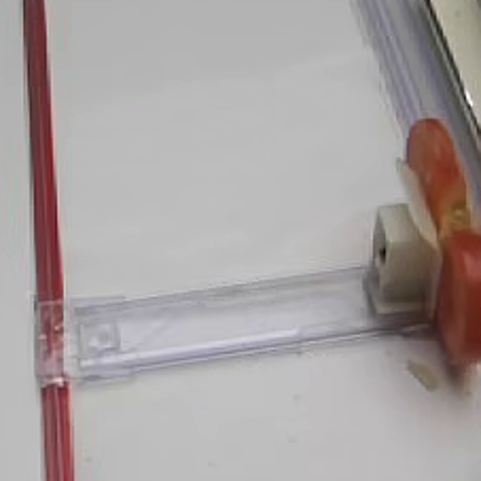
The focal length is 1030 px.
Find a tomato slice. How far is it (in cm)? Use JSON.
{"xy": [465, 284], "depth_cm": 34.5}
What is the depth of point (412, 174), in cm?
37.8
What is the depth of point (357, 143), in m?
0.459
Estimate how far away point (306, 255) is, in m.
0.425
